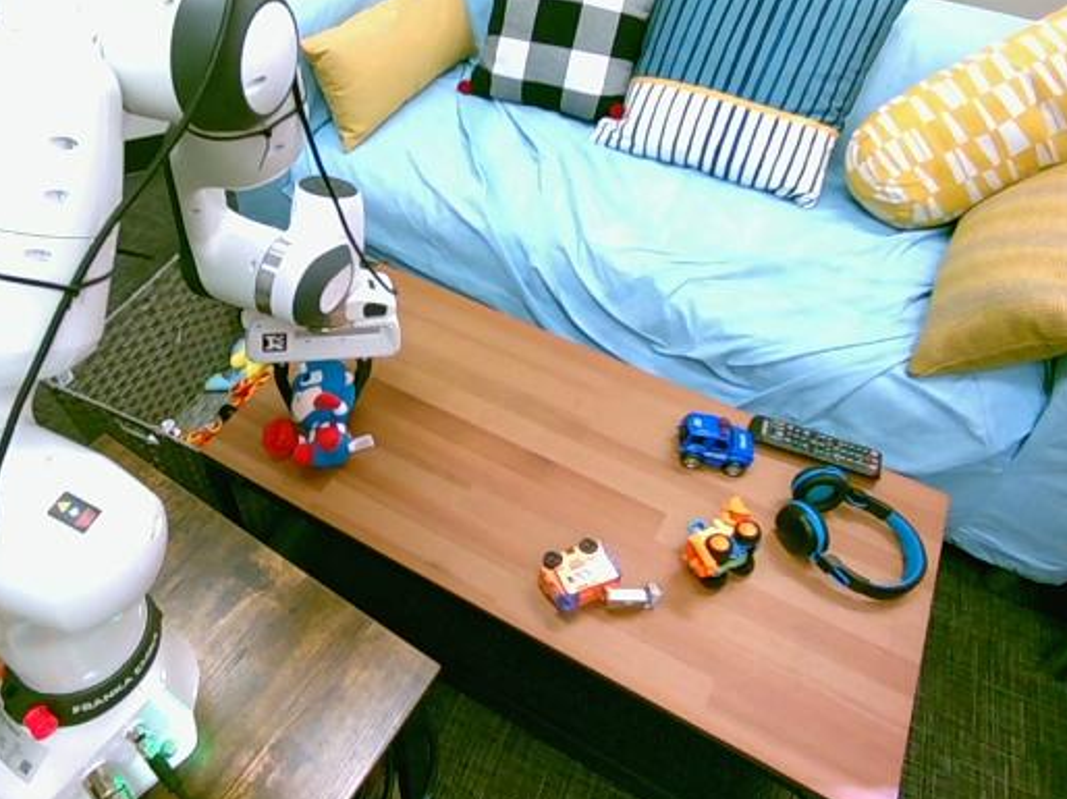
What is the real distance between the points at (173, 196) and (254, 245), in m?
0.108
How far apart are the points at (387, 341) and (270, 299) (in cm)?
23.9
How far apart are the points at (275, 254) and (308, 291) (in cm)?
5.5
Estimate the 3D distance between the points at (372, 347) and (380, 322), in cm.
4.3
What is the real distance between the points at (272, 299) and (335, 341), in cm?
19.9
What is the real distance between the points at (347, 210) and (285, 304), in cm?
13.0
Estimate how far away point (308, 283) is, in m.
0.868
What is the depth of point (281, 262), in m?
0.872
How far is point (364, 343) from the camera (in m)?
1.079
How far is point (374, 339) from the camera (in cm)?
107.8
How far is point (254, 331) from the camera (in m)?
1.031
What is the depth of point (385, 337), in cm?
107.9
